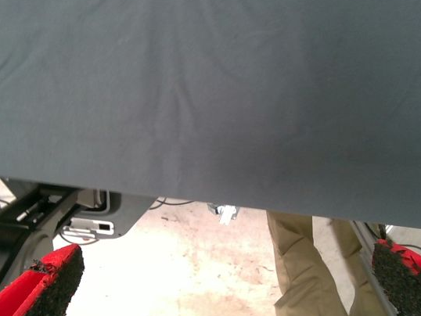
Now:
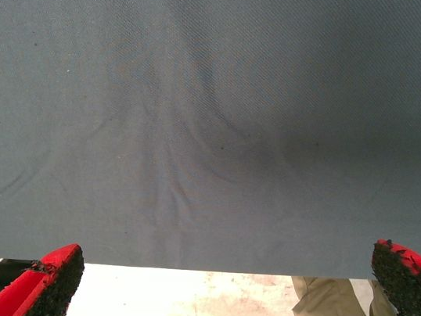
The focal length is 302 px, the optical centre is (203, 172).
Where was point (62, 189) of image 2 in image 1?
[53, 82]
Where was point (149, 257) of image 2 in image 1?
[143, 180]
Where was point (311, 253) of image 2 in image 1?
[320, 184]
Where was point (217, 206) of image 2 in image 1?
[224, 115]
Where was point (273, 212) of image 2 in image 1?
[284, 127]
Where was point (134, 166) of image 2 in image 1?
[136, 56]
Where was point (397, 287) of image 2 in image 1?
on the gripper
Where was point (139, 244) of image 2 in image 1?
[134, 161]
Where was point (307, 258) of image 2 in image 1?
[314, 191]
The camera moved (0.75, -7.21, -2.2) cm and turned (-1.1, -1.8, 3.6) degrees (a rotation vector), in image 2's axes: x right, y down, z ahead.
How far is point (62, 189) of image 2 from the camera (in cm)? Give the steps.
Same point in image 1: (53, 82)
Lens distortion: small
Corrected for the turn = (53, 82) rotated by (1.1, 1.8, -3.6) degrees = (58, 86)
Parallax in y = 86 − 189 = -103 px
Pixels from centre = 86 − 172 = -86 px
Depth = (focal length × move down − pixels from centre × move ahead) ÷ parallax = (302 × (-7.21) − (-86) × (-2.2)) ÷ (-103) = (-2177.42 − 189.2) ÷ (-103) = -2366.62 ÷ (-103) = 23.0 cm
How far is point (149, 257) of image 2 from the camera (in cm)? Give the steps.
Same point in image 1: (143, 180)
Lens distortion: small
Corrected for the turn = (143, 180) rotated by (1.1, 1.8, -3.6) degrees = (153, 178)
Parallax in y = 178 − 257 = -79 px
Pixels from centre = 178 − 172 = 6 px
Depth = (focal length × move down − pixels from centre × move ahead) ÷ parallax = (302 × (-7.21) − 6 × (-2.2)) ÷ (-79) = (-2177.42 − (-13.2)) ÷ (-79) = -2164.22 ÷ (-79) = 27.4 cm
